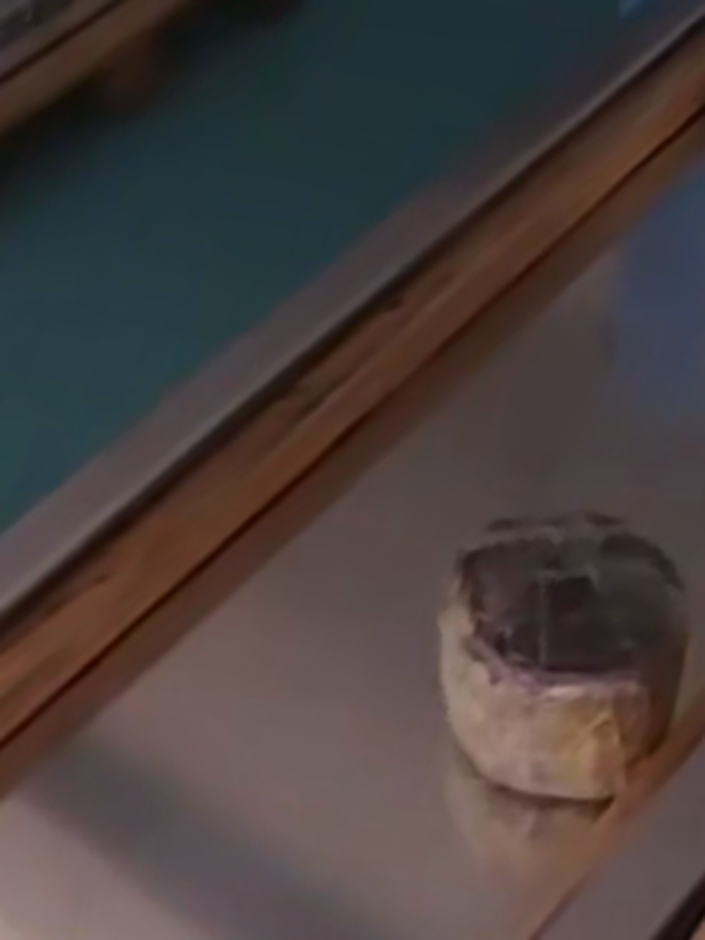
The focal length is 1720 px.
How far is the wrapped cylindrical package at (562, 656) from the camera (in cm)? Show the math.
Opposite edges: (575, 512), (575, 802)
True size: about 10.8 cm
Apparent size = 802 - 512 = 290 px
Depth = focal length * true size / apparent size = 1720 * 10.8 / 290 = 64.1 cm
